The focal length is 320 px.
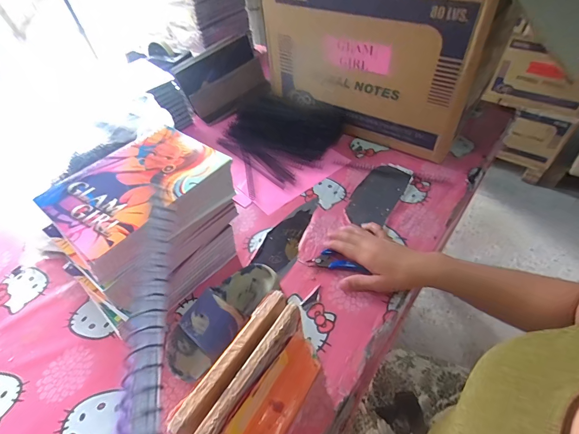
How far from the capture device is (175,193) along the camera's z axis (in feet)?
1.24

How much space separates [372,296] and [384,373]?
0.17 metres

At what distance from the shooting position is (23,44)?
1373 millimetres

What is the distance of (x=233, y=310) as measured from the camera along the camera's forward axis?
1.288 feet

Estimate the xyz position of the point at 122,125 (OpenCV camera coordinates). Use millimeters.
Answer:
(-313, -172, 597)

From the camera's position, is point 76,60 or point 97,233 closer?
point 97,233

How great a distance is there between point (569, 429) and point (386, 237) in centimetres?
31.0

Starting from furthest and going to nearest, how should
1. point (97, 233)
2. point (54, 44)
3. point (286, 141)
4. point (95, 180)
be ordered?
point (54, 44), point (286, 141), point (95, 180), point (97, 233)

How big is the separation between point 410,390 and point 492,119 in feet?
1.92

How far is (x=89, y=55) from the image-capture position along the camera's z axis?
60.90 inches

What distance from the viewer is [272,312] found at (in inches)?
13.11

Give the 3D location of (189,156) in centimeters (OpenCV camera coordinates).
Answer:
(-13.3, -8.1, 42.4)

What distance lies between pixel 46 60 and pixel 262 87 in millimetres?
1290

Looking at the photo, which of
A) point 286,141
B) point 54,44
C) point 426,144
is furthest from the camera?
point 54,44

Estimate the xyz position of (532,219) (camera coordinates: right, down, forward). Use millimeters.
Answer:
(1213, 10, 1588)

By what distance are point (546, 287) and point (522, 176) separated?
159.7cm

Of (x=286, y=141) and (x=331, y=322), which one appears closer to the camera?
(x=331, y=322)

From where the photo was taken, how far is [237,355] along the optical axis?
30.5cm

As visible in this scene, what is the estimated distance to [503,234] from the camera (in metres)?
1.54

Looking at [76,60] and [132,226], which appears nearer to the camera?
[132,226]

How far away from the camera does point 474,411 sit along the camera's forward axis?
23.7 centimetres

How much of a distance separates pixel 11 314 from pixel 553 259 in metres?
1.93

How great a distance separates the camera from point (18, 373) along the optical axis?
0.42 meters
